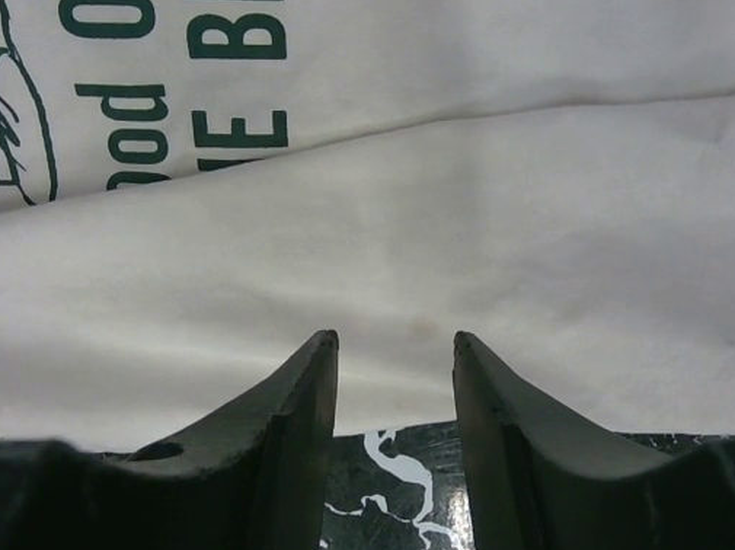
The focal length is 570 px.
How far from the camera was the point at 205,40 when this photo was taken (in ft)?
0.60

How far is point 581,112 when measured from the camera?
0.622 ft

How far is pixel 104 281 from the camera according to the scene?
20.8cm

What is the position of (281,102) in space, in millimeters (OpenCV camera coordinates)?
(-28, -57, 191)

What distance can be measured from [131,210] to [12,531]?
18.3 cm

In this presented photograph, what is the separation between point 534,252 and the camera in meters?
0.21

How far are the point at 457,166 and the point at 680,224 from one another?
0.282ft

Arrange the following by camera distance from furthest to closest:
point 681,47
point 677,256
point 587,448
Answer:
point 677,256 > point 681,47 > point 587,448

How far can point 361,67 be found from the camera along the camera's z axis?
18.7 cm

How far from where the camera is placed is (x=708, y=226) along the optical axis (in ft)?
0.66

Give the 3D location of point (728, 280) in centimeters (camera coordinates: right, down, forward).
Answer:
(13.8, 0.2, 20.8)

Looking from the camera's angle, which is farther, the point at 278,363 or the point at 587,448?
the point at 278,363

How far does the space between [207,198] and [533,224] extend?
0.12 meters

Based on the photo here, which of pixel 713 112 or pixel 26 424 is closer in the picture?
pixel 713 112

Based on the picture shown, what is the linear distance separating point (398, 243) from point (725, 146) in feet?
0.40

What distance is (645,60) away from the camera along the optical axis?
184mm

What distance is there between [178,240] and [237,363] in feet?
0.16

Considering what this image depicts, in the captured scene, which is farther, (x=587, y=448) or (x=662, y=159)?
(x=662, y=159)

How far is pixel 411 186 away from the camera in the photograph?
0.20m

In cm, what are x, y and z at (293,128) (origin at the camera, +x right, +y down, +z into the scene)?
(-2.5, -4.9, 19.4)

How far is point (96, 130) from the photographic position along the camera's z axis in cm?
19.4

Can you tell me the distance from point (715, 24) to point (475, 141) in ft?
0.29

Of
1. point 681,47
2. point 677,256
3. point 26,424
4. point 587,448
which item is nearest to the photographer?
point 587,448
